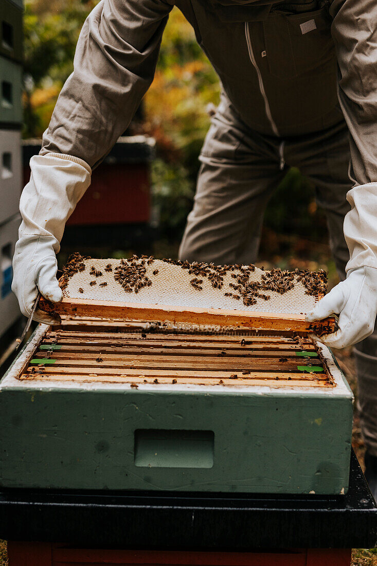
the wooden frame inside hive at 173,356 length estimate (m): 0.49
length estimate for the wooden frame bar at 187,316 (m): 0.46
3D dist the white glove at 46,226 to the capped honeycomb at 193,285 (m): 0.26
